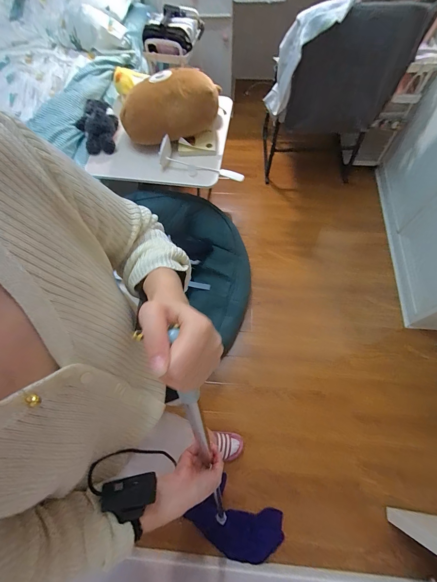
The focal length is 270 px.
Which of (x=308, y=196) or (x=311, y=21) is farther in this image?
(x=308, y=196)

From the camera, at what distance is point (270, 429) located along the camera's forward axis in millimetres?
1221

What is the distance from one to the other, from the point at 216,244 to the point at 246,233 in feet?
1.209

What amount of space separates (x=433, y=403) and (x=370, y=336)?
0.388 m

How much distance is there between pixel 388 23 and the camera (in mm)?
927

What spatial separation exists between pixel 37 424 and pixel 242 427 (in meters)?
1.151

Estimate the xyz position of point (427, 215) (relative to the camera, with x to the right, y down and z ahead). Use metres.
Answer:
(1.133, -0.410, 1.492)

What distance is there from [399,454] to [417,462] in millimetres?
77

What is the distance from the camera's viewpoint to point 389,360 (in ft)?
4.482

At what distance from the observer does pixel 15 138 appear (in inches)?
8.92

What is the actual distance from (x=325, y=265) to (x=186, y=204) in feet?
2.846

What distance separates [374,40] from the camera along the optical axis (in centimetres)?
95.2

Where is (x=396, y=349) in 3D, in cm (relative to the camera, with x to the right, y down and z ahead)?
(90.1, 29.5, 138.7)

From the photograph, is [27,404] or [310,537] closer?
[27,404]

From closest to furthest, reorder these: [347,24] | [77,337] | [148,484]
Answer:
[77,337], [148,484], [347,24]

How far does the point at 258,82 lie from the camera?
218.1cm

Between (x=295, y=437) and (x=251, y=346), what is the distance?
442 mm

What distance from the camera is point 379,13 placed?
36.65 inches

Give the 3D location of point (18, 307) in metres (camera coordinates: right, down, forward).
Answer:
(-0.158, 0.013, 0.218)

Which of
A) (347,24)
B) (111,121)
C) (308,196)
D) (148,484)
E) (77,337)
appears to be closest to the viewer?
(77,337)

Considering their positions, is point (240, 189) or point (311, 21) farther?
point (240, 189)

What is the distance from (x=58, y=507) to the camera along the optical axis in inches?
14.04

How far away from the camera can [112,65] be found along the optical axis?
1421 mm
